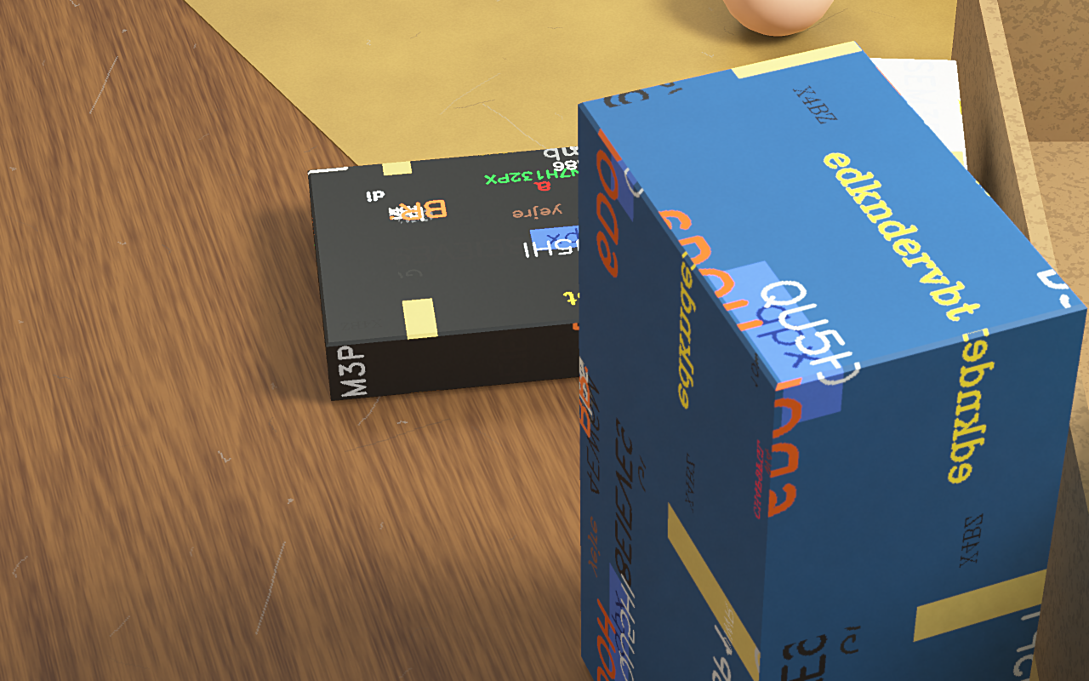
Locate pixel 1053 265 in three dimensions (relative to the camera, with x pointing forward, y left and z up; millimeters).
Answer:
(628, -125, 19)

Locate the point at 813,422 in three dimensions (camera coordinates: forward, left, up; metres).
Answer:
(0.463, -0.049, -0.015)

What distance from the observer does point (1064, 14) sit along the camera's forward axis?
76.3 cm

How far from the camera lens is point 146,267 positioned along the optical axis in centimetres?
75.6

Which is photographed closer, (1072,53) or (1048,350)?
(1048,350)

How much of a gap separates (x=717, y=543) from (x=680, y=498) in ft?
0.063

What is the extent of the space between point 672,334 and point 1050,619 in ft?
0.515

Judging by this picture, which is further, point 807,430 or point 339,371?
point 339,371

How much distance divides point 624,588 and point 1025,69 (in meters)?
0.273

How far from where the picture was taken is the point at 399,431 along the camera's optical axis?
69.8 cm

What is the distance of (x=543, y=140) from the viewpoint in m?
0.802

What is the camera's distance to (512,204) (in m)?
0.741

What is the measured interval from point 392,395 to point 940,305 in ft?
0.871

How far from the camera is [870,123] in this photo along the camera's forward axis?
51.7 centimetres

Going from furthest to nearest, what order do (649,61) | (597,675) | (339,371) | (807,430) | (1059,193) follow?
(649,61)
(1059,193)
(339,371)
(597,675)
(807,430)

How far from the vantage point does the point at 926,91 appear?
0.691 meters

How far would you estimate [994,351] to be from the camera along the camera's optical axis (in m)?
0.470
